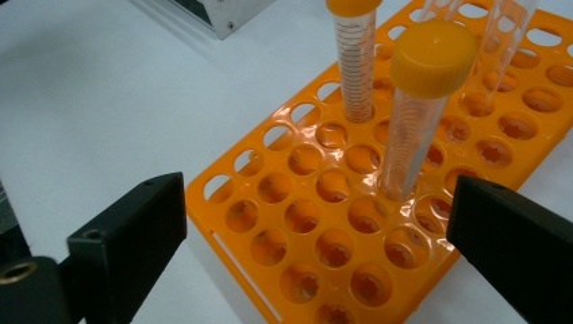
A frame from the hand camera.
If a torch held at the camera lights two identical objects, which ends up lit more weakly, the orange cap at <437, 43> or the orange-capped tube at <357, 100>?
the orange-capped tube

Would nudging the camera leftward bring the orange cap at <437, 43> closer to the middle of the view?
no

